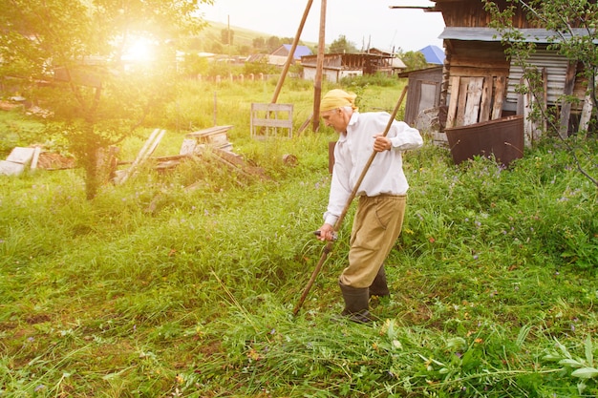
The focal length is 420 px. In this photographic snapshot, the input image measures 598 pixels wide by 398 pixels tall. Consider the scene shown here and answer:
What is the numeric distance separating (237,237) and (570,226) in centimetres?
341

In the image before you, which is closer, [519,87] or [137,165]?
[519,87]

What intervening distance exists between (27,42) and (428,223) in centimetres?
567

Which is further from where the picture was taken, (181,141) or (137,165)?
(181,141)

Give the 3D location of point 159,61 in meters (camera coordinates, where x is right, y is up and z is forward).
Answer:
(-2.12, 2.08, 6.39)

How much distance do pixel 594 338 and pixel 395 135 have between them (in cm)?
198

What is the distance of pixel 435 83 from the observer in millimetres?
11609

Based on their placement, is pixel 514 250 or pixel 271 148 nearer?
pixel 514 250

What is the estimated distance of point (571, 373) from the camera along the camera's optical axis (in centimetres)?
220

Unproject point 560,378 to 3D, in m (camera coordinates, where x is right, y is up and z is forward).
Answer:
(1.43, -0.98, 2.31)

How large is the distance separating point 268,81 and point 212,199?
23.6 m

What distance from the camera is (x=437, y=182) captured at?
212 inches

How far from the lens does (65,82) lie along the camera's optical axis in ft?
19.7

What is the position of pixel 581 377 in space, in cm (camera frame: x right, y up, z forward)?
(147, -93, 220)

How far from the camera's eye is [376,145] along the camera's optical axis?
2965mm

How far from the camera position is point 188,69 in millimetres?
6734

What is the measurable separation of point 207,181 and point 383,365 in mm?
4731

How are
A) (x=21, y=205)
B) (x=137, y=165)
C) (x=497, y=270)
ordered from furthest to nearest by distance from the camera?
1. (x=137, y=165)
2. (x=21, y=205)
3. (x=497, y=270)

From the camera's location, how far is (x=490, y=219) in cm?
461

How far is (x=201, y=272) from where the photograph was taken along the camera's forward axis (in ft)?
14.0

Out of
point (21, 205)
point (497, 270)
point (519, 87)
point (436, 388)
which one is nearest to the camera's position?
point (436, 388)

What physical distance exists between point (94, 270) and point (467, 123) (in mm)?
7866

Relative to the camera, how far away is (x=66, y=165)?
29.4 ft
